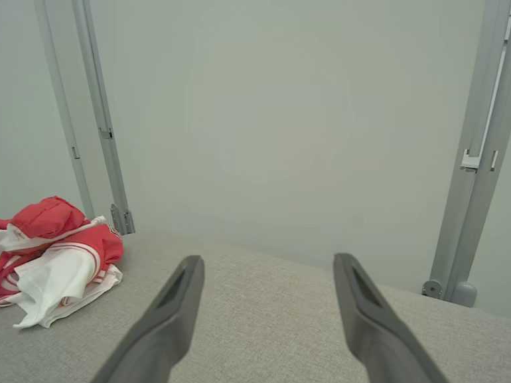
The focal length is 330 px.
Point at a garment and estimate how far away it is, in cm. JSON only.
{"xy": [30, 259], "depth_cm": 44.2}
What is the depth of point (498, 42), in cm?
48.5
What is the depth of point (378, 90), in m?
0.596
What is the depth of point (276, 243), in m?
0.850
